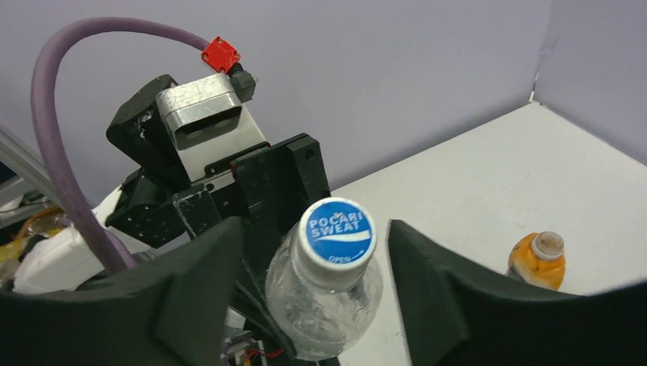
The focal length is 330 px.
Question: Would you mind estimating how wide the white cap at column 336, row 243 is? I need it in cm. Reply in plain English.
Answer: To grasp the white cap at column 336, row 243, the gripper must open about 2.8 centimeters.

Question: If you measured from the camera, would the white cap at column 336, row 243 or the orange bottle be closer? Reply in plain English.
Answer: Checking the white cap at column 336, row 243 against the orange bottle, the one with less depth is the white cap.

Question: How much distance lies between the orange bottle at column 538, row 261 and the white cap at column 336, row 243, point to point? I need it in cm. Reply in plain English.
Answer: The real-world distance between the orange bottle at column 538, row 261 and the white cap at column 336, row 243 is approximately 37.6 centimeters.

